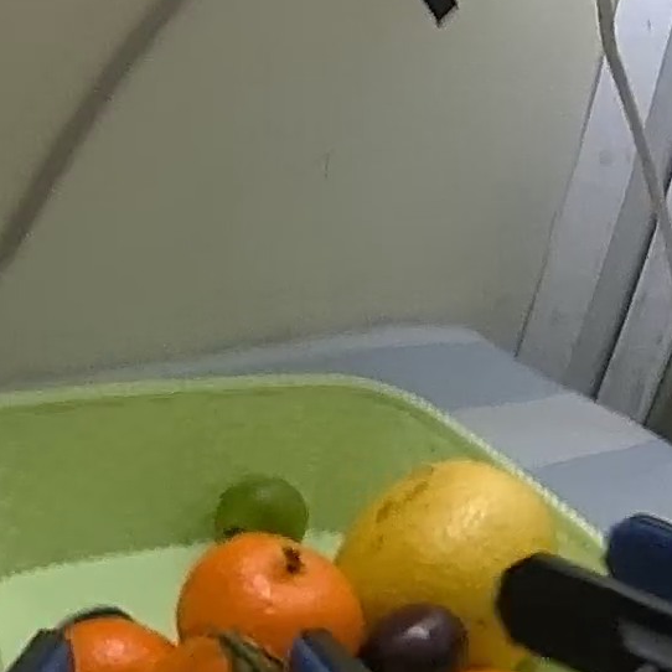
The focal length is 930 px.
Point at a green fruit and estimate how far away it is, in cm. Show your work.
Location: (260, 507)
Endpoints: (215, 508), (310, 508)
Size in pixels = 310 - 215 = 95 px
Actual size ≈ 3.0 cm
Distance = focal length * actual size / size in pixels = 930 * 3.0 / 95 = 29.4 cm
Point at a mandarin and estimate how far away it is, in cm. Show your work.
Location: (267, 592)
Endpoints: (186, 578), (362, 613)
Size in pixels = sqrt((362 - 186)^2 + (613 - 578)^2) = 179 px
Actual size ≈ 4.0 cm
Distance = focal length * actual size / size in pixels = 930 * 4.0 / 179 = 20.8 cm
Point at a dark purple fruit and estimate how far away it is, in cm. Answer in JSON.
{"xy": [415, 647], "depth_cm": 19.7}
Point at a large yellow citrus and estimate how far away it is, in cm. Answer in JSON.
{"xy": [446, 542], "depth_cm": 21.7}
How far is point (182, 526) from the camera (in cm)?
30.1
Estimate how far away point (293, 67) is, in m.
0.404
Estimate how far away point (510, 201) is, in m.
0.530
